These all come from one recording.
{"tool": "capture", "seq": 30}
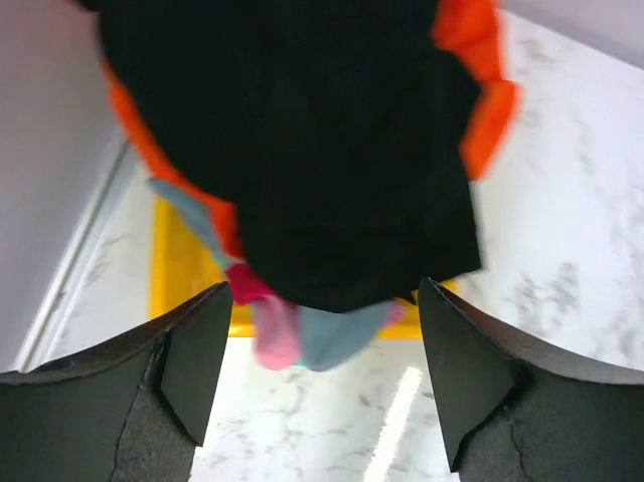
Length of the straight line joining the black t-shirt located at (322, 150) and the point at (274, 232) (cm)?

The distance is about 5.4 centimetres.

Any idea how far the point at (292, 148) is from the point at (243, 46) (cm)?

My estimate is 5.9 centimetres.

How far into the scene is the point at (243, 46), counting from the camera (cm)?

Around 20.6 centimetres.

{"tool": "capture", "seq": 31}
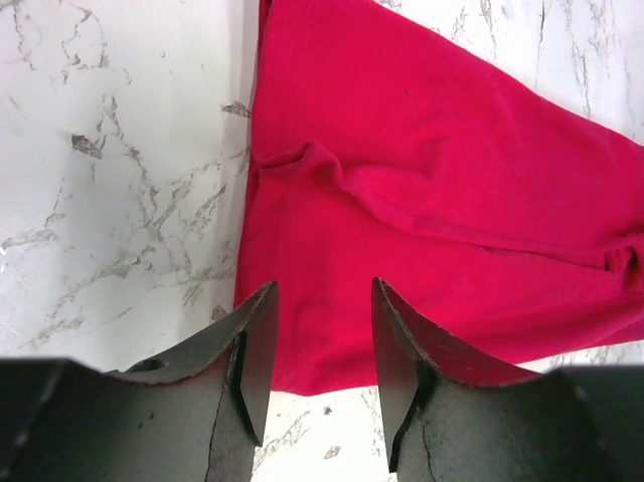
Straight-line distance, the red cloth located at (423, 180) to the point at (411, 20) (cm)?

It comes to 9.2 centimetres.

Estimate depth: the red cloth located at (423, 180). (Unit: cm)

I'd estimate 23.7 centimetres.

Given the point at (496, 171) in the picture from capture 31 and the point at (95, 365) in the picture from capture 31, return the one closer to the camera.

The point at (95, 365) in the picture from capture 31 is nearer the lens.

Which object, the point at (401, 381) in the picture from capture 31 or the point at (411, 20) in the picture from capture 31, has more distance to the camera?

The more distant is the point at (411, 20) in the picture from capture 31.

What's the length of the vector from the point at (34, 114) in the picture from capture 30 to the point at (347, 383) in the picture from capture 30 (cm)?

Best guess: 34.8 centimetres.

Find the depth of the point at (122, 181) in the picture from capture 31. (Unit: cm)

Approximately 15.0 centimetres.

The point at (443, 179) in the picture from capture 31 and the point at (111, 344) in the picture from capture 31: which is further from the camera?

The point at (443, 179) in the picture from capture 31 is further.

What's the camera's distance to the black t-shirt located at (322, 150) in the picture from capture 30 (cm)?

Estimated at 21.0 centimetres.

